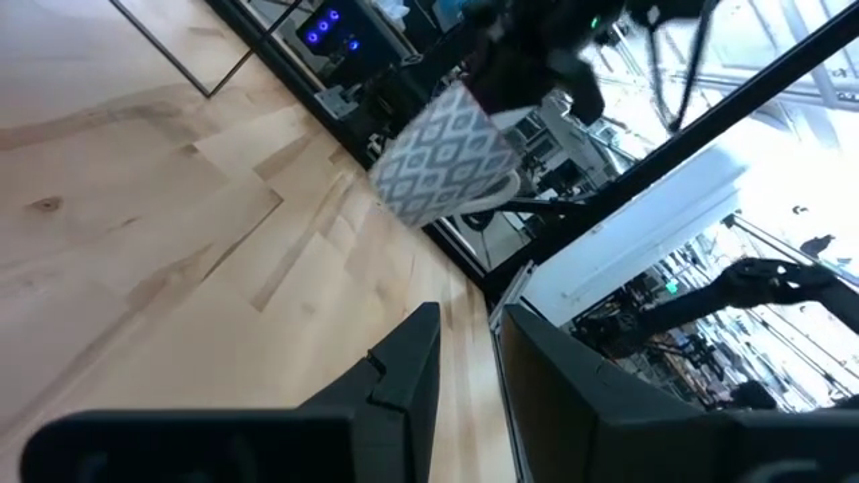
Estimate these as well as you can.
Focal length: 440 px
Tell me how much farther the gripper must advance to line up with the white mug at <440, 152>.
Answer: 23.0 cm
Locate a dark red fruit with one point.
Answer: I don't see the dark red fruit anywhere in the frame.
